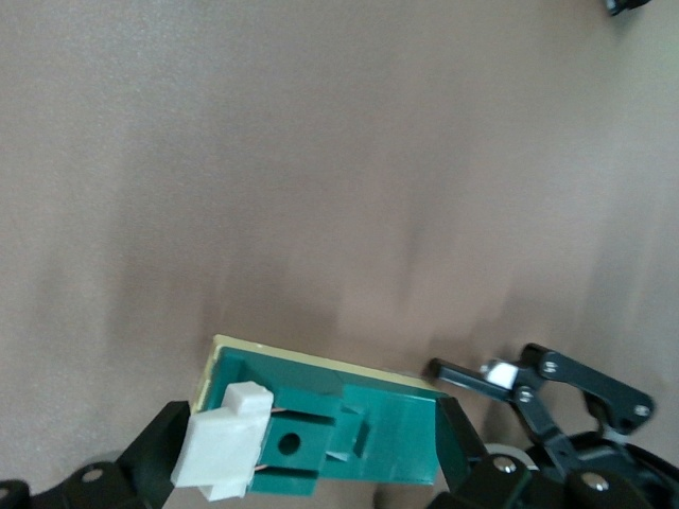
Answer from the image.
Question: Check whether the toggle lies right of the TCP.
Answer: Nope

